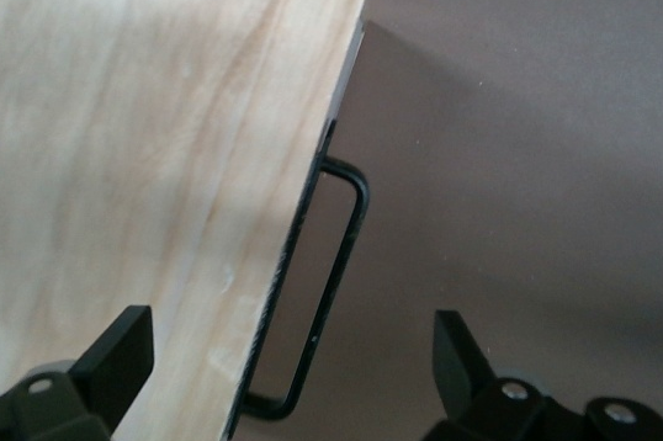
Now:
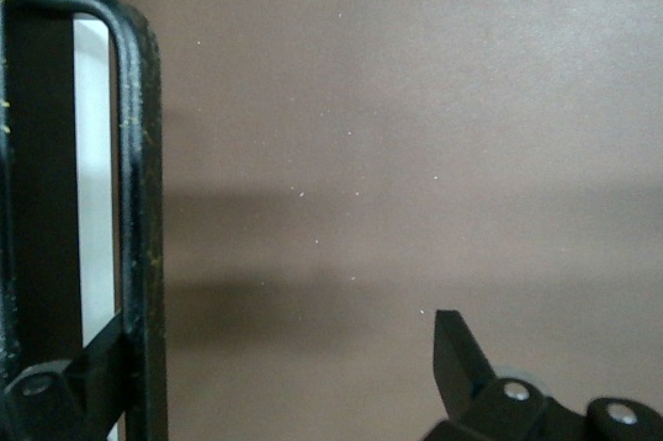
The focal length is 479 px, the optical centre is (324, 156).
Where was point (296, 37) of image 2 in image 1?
[488, 164]
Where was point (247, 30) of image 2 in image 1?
[457, 147]
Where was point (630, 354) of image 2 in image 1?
hidden
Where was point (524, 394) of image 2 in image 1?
on the gripper
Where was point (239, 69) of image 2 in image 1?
[442, 170]
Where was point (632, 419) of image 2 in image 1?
on the gripper
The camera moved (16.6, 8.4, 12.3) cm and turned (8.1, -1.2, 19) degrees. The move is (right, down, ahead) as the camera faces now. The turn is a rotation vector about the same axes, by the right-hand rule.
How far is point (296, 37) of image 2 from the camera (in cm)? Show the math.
Match in image 1: (488, 164)
Lens distortion: small
Corrected for the turn = (488, 164) rotated by (-8.1, 1.2, -19) degrees = (505, 175)
Disparity in x = 505 − 296 = 209 px
Pixels from centre = 505 − 324 = 181 px
Depth = (focal length × move right − pixels from centre × move ahead) / disparity = (479 × 16.6 − 181 × 12.3) / 209 = (7951.4 − 2226.3) / 209 = 5725.1 / 209 = 27.4 cm
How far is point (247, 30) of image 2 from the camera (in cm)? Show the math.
Match in image 1: (457, 147)
Lens distortion: small
Corrected for the turn = (457, 147) rotated by (-8.1, 1.2, -19) degrees = (469, 169)
Disparity in x = 469 − 247 = 222 px
Pixels from centre = 469 − 324 = 145 px
Depth = (focal length × move right − pixels from centre × move ahead) / disparity = (479 × 16.6 − 145 × 12.3) / 222 = (7951.4 − 1783.5) / 222 = 6167.9 / 222 = 27.8 cm
